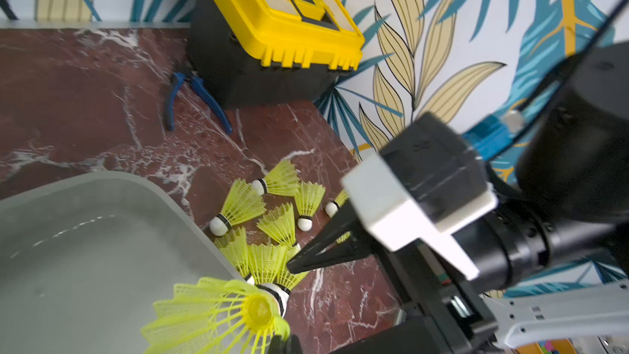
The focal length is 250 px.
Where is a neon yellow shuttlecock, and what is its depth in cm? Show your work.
Location: (280, 182)
Edge pixels: (267, 192), (296, 171)
Span in pixels = sqrt((296 - 267)^2 + (192 - 171)^2) = 36 px
Physical span ≈ 6.2 cm
Depth = focal length * physical span / span in pixels = 250 * 6.2 / 36 = 43.1 cm
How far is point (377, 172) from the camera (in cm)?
10.7
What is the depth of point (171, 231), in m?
0.30
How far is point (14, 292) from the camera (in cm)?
22.2
